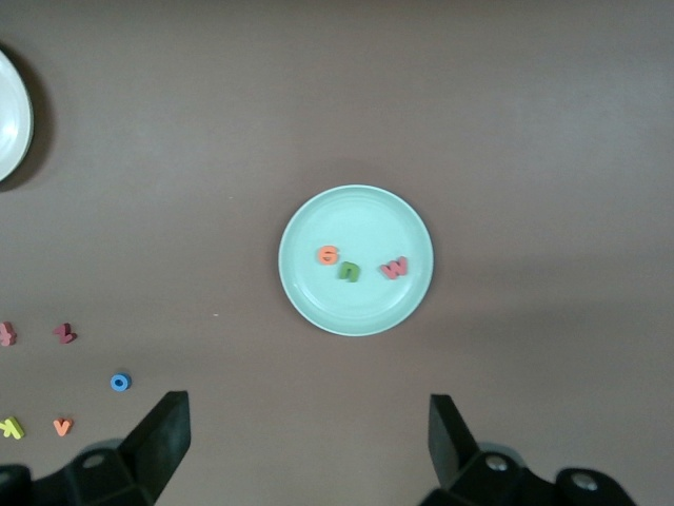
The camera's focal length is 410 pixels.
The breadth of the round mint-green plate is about 7.8in.
